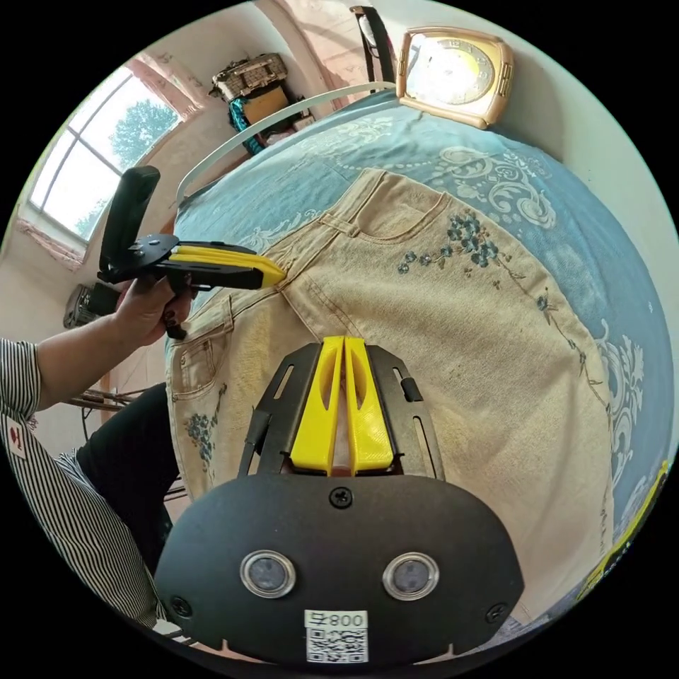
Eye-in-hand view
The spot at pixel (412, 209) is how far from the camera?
About 187 millimeters.

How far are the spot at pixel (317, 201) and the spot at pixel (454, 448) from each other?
About 337 millimeters.

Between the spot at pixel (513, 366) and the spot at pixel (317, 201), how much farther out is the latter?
About 120 millimeters.

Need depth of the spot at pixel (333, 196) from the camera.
About 241 millimeters.

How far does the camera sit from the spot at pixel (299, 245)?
About 227 millimeters.

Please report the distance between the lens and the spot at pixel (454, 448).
About 123 millimeters.

